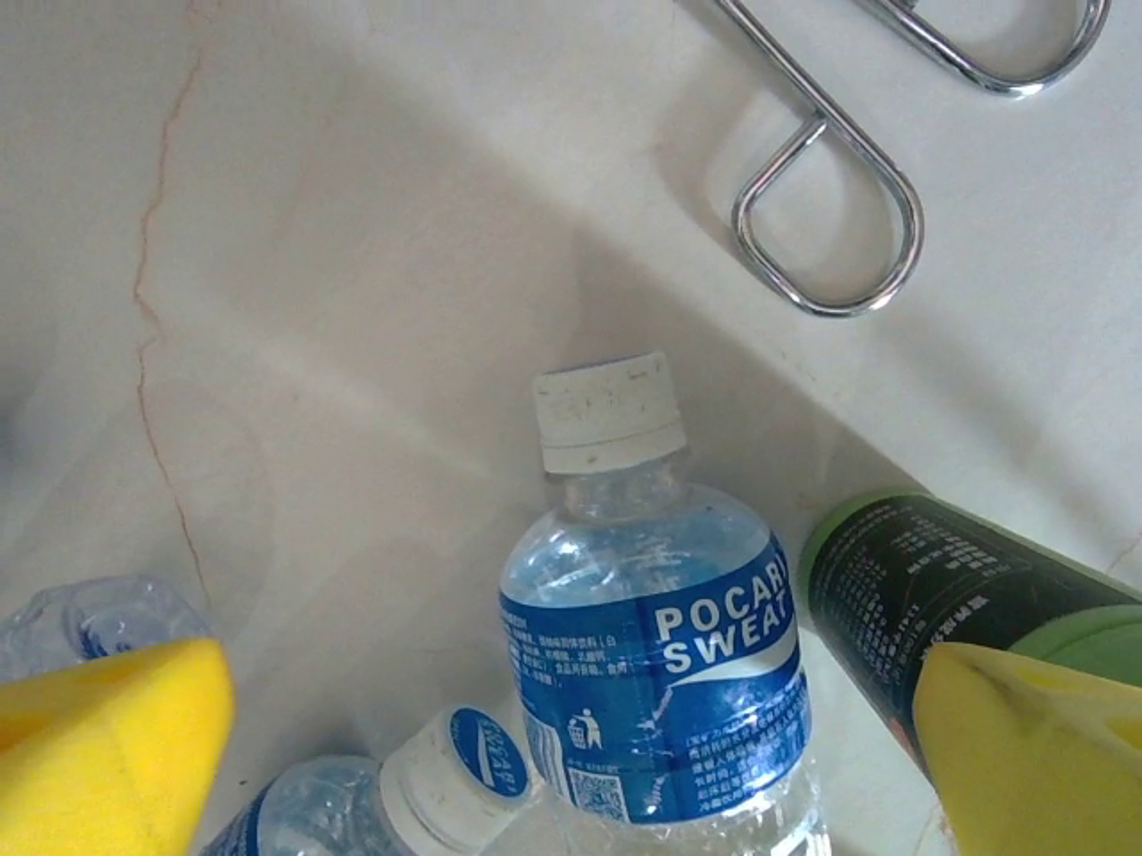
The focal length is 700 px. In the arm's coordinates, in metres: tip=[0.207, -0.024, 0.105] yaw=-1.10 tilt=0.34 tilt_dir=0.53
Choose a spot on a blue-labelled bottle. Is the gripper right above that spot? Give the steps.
Blue-labelled bottle: at (659, 671)
Where the gripper would land: (581, 572)
Offset right in the picture ~ 0.014 m
Offset up in the picture ~ -0.015 m
Picture right, in the arm's axes = (cos(yaw), sin(yaw)) = (cos(-1.10), sin(-1.10)) = (0.454, -0.891)
Picture up, in the arm's axes = (-sin(yaw), cos(yaw)) = (0.891, 0.454)
Move = offset right * picture right + offset up * picture up = 0.014 * (0.454, -0.891) + (-0.015) * (0.891, 0.454) = (-0.007, -0.019) m
New position = tip + move = (0.207, -0.024) + (-0.007, -0.019) = (0.200, -0.043) m
Length of the move = sqrt((-0.007)**2 + (-0.019)**2) = 0.02025 m
Lined up (within 0.02 m)? 0.02025 >= 0.02, so no
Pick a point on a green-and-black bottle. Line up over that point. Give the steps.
Green-and-black bottle: at (918, 571)
Where the gripper would land: (581, 572)
Offset right in the picture ~ 0.067 m
Offset up in the picture ~ 0.000 m
Picture right, in the arm's axes = (cos(yaw), sin(yaw)) = (cos(-1.10), sin(-1.10)) = (0.454, -0.891)
Picture up, in the arm's axes = (-sin(yaw), cos(yaw)) = (0.891, 0.454)
Move = offset right * picture right + offset up * picture up = 0.067 * (0.454, -0.891) + 0.000 * (0.891, 0.454) = (0.030, -0.060) m
New position = tip + move = (0.207, -0.024) + (0.030, -0.060) = (0.237, -0.084) m
Length of the move = sqrt(0.030**2 + (-0.060)**2) = 0.067 m
Already lined up (within 0.02 m)? 0.067 >= 0.02, so no
